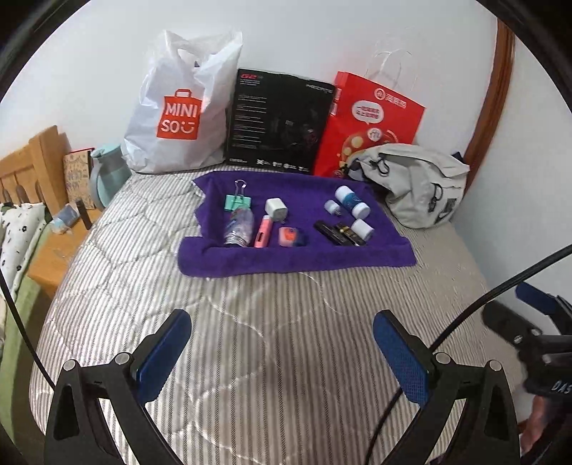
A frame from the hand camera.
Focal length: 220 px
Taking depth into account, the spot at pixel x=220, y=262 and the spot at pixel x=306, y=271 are 120 mm apart.
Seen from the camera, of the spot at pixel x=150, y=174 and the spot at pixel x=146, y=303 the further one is the spot at pixel x=150, y=174.
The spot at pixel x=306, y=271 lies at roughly 305 mm from the camera.
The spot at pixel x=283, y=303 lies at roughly 263 mm from the camera.
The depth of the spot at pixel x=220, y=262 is 258 mm.
